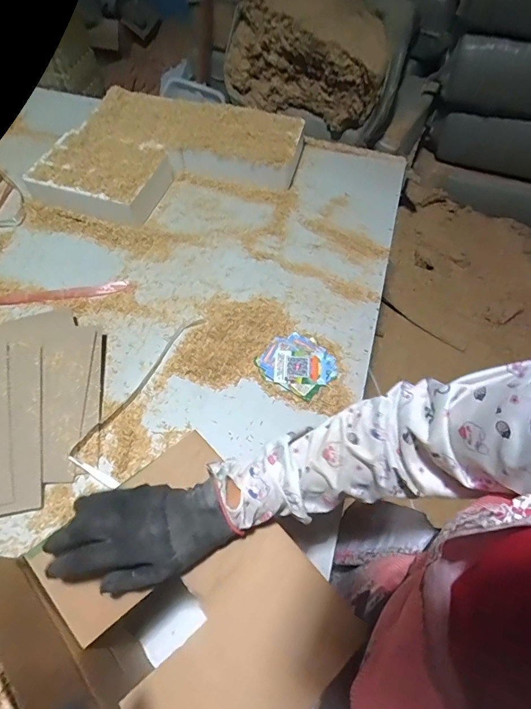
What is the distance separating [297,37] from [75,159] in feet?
3.478

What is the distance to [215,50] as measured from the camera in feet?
7.552

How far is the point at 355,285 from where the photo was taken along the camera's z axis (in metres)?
0.786

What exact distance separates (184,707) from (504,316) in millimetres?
1693

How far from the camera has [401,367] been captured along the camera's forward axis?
1.560m

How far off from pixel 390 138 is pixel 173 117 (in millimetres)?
1001

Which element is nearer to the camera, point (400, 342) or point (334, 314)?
point (334, 314)

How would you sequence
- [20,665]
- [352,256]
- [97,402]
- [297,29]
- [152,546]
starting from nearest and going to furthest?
[20,665]
[152,546]
[97,402]
[352,256]
[297,29]

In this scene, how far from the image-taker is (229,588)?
0.364 metres

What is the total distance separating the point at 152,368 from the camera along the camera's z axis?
68.8cm

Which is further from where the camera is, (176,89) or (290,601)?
(176,89)

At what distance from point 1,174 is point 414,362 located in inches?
54.97

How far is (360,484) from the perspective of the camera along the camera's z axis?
0.365 metres

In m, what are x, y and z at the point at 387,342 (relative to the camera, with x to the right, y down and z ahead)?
(0.476, -0.047, 1.607)

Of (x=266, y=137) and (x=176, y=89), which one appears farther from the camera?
(x=176, y=89)

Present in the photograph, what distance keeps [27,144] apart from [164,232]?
1.852ft

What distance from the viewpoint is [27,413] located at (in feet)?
1.980

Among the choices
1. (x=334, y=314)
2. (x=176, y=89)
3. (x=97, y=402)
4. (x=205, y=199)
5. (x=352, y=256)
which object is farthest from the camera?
(x=176, y=89)

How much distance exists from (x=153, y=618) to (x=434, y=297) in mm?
1548

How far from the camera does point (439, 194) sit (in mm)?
1820

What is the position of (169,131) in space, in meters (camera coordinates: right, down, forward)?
(-0.222, -0.513, 0.950)

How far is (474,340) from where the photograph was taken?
5.225 ft

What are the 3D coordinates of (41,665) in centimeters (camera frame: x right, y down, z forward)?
(-15.5, 21.5, 28.6)
